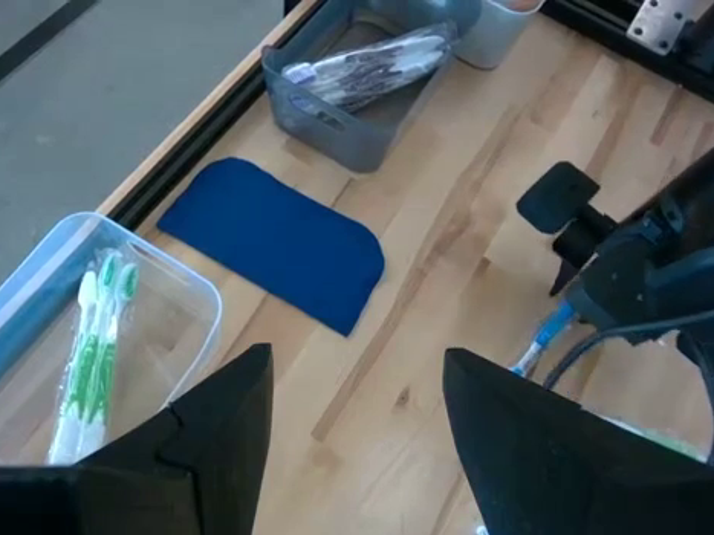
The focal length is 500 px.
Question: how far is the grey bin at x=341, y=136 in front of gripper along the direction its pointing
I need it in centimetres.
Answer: Moving straight along its axis, the tool tip reaches the level of the grey bin at x=341, y=136 after 36.5 centimetres.

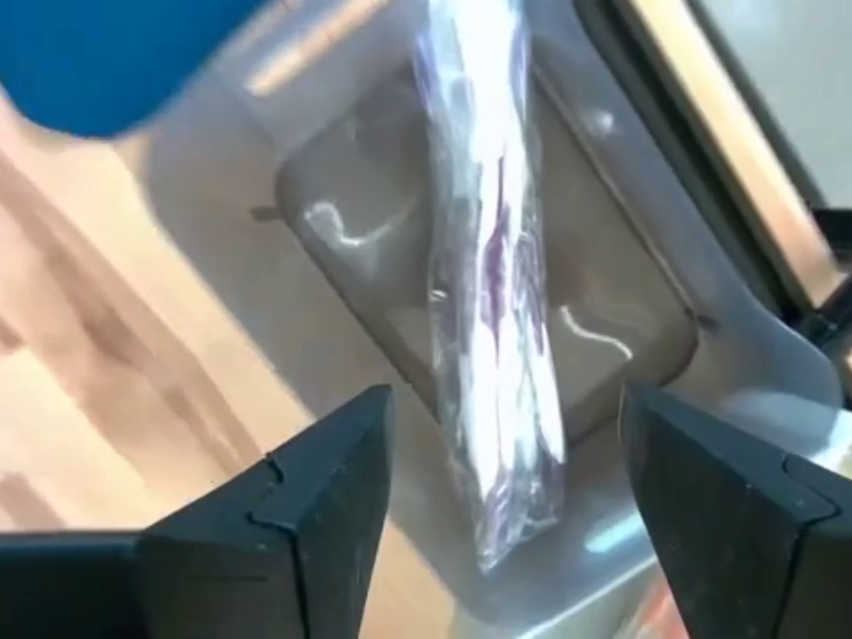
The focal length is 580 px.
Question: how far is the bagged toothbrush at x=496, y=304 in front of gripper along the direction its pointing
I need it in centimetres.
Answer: Moving straight along its axis, the tool tip reaches the level of the bagged toothbrush at x=496, y=304 after 8.8 centimetres.

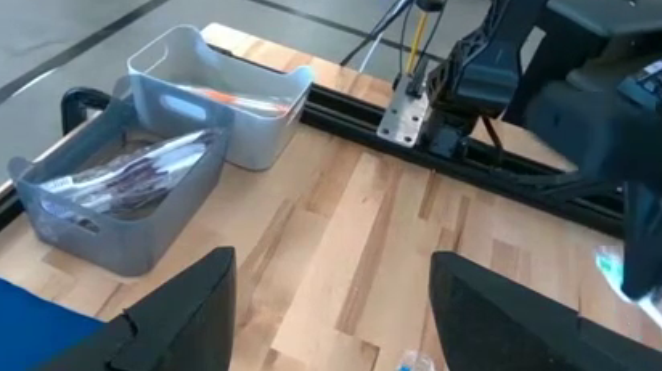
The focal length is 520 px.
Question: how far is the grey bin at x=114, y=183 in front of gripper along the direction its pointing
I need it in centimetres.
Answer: Moving straight along its axis, the tool tip reaches the level of the grey bin at x=114, y=183 after 37.1 centimetres.

